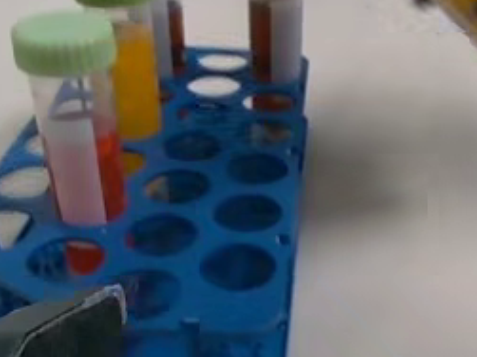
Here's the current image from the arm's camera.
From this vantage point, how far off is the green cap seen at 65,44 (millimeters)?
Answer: 245
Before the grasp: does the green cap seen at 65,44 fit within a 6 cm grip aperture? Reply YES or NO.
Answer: YES
